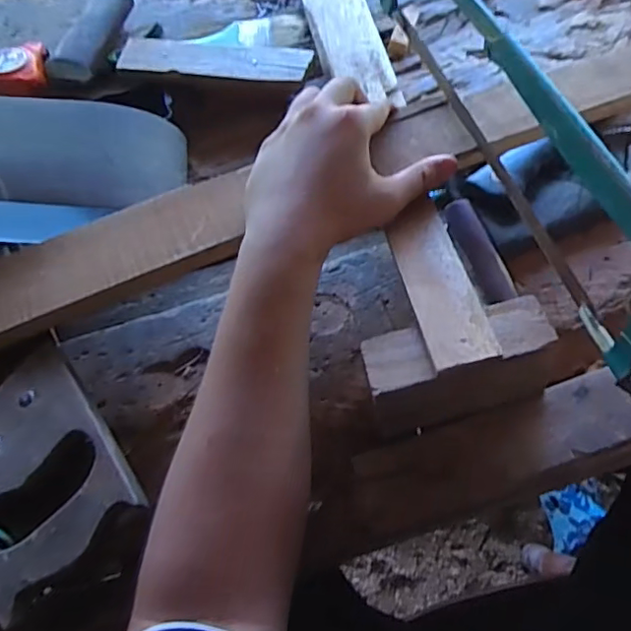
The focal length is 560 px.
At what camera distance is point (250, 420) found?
1.099 feet

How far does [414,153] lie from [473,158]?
0.043m

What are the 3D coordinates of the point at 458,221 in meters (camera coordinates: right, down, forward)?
(0.114, -0.075, 0.435)

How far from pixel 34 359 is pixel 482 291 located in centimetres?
32.2

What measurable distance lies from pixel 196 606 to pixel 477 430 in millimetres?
199

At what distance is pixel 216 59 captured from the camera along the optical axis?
0.503 meters

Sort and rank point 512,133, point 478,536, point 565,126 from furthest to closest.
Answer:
point 478,536 > point 512,133 > point 565,126

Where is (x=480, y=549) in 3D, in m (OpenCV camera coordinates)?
(0.292, 0.408, 0.990)

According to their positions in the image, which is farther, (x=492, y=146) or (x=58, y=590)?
(x=58, y=590)

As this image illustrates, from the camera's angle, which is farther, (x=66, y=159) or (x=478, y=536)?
(x=478, y=536)

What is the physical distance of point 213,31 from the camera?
1.845ft

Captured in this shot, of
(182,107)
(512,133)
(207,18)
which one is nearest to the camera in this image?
(512,133)

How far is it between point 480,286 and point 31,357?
324 millimetres

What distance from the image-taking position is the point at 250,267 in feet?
1.138

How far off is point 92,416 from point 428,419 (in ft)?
0.730

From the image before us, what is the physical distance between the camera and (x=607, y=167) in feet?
0.824

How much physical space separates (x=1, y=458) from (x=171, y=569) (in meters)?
0.143

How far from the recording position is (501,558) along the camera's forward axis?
98.4cm

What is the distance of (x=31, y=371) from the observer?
40.3cm

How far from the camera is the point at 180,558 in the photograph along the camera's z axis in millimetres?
321

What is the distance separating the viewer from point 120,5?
1.844 feet

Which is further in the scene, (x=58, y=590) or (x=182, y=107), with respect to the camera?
(x=182, y=107)

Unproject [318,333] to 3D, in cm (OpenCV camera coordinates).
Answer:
(0.3, 1.3, 43.1)
